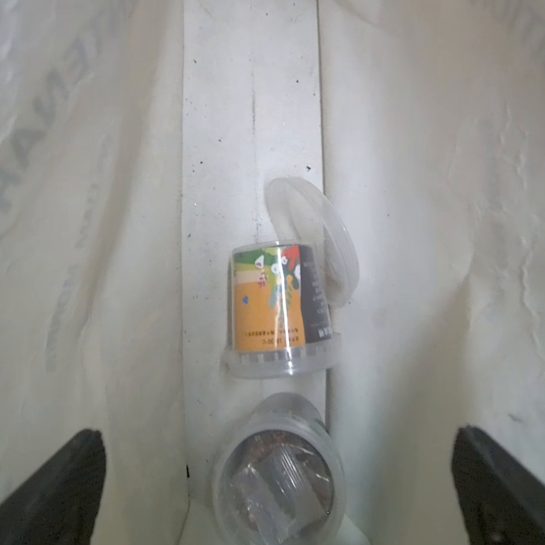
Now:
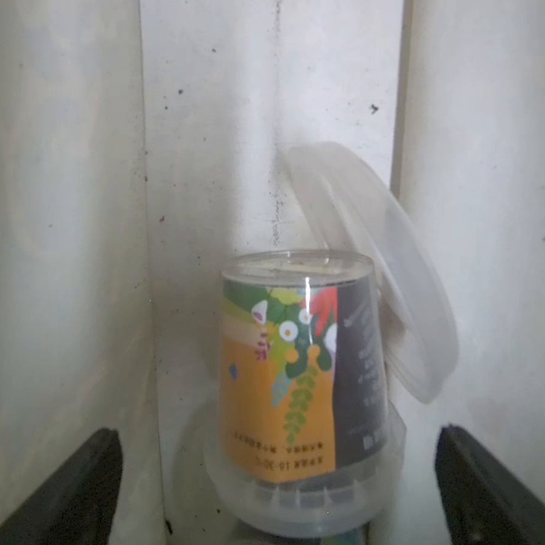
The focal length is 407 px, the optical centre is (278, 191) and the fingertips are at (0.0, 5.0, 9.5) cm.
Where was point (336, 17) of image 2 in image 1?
[284, 122]
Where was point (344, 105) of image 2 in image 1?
[291, 167]
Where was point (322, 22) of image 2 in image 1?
[278, 125]
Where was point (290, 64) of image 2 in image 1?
[261, 146]
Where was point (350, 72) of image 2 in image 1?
[294, 150]
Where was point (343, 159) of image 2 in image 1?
[299, 180]
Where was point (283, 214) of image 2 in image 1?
[260, 231]
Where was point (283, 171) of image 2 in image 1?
[261, 204]
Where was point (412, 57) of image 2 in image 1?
[326, 140]
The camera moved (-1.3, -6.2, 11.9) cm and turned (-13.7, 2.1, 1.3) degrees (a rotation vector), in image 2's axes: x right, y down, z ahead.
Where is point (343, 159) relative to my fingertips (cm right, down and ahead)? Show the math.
In image 1: (299, 180)
Lens distortion: small
Without the rotation = (299, 180) rotated by (13.7, -2.1, -1.3) degrees = (283, 80)
Parallax in y = 80 - 159 = -79 px
Pixels from centre = 80 - 191 = -111 px
Depth = (focal length * move down - pixels from centre * move ahead) / parallax = (407 * (-6.2) - (-111) * 11.9) / (-79) = (-2523.4 - (-1320.9)) / (-79) = -1202.5 / (-79) = 15.2 cm
Right of the camera = (x - centre x) * depth / focal length = (343 - 278) * 15.2 / 407 = 2.4 cm
Down from the camera = (y - centre y) * depth / focal length = (159 - 191) * 15.2 / 407 = -1.2 cm
From the fingertips = (right, down, depth) - fingertips = (2.4, -1.2, 15.2) - (0.0, 5.0, 9.5) = (2.4, -6.2, 5.7) cm
Between the fingers? no
